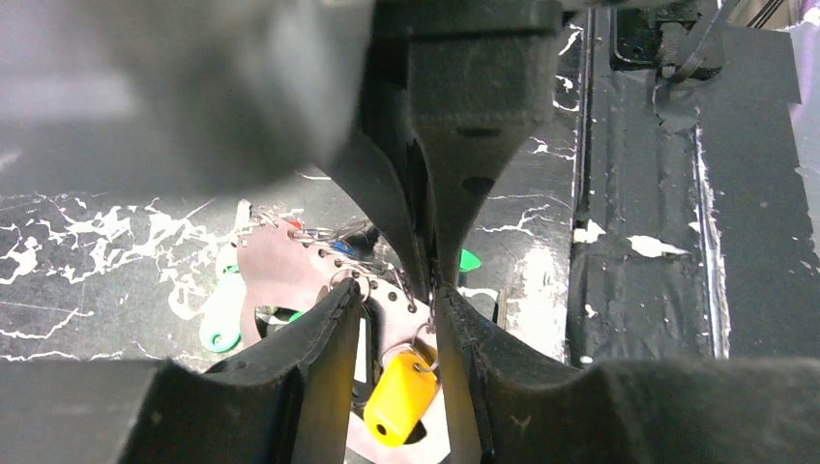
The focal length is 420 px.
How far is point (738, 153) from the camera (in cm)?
24.8
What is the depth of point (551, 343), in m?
0.211
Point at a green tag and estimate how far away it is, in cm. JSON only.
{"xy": [471, 263], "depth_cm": 22.6}
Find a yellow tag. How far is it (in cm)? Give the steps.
Pixel: (405, 389)
Edge pixels: (374, 436), (424, 361)
Apparent size = √((424 − 374)² + (436 − 361)²) = 90 px
True size ≈ 3.6 cm
Distance from the camera = focal length × true size / apparent size = 420 × 3.6 / 90 = 16.8 cm
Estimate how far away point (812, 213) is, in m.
0.230
